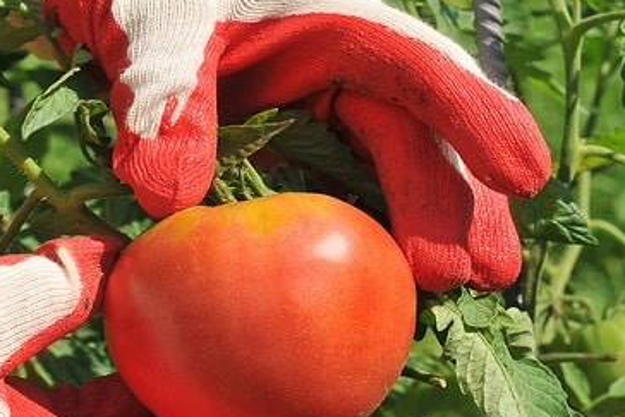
The ripe red tomato sits 28.5 inches from the camera.
